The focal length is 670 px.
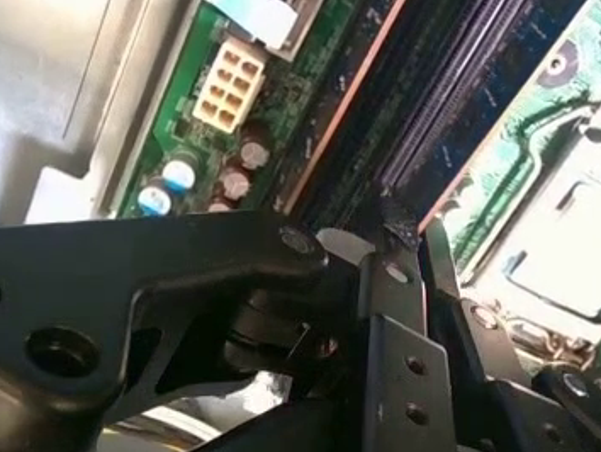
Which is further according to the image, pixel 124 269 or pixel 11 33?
pixel 11 33

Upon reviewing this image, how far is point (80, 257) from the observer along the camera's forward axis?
8.6 cm

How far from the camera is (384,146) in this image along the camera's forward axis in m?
0.163

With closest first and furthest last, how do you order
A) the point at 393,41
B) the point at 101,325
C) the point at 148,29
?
the point at 101,325 → the point at 393,41 → the point at 148,29

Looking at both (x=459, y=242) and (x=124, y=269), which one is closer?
(x=124, y=269)

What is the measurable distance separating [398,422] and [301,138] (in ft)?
0.304

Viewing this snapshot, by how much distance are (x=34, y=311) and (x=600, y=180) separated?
0.145 m

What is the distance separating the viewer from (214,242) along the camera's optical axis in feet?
0.336

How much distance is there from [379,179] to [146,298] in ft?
0.297

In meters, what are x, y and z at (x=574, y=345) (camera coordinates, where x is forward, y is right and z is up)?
(0.196, 0.084, -0.036)

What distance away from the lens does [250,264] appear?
0.333 feet

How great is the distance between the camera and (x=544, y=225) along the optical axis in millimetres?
176

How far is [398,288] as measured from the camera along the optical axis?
12.0 centimetres

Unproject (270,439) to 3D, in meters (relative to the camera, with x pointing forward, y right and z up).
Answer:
(0.078, -0.003, -0.025)

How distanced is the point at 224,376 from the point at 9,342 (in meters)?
0.043

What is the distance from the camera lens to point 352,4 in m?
0.155

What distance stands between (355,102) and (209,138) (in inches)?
1.49

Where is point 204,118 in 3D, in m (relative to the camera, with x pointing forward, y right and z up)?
(0.160, -0.022, 0.025)

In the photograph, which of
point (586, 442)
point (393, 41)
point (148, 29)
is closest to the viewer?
point (586, 442)

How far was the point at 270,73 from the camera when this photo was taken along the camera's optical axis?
0.525ft

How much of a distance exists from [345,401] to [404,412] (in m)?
0.010

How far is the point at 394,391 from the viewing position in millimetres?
84

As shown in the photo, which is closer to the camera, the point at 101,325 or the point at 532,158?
the point at 101,325
